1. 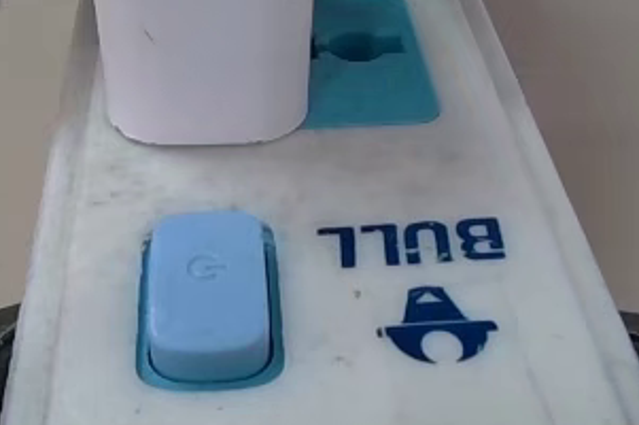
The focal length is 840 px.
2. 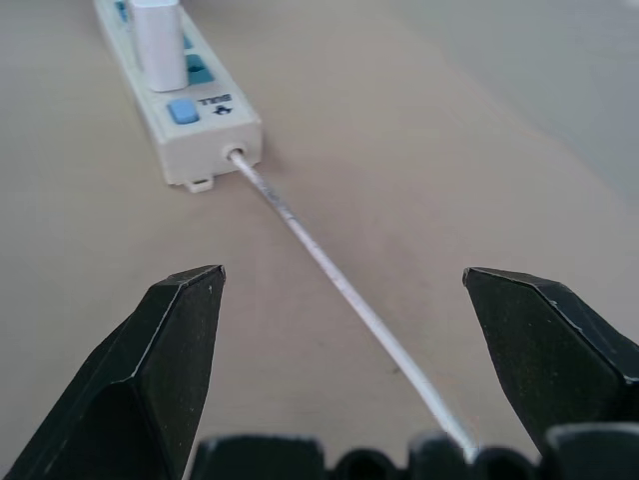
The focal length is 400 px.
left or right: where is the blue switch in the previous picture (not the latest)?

left

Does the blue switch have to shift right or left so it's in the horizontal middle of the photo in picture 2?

right

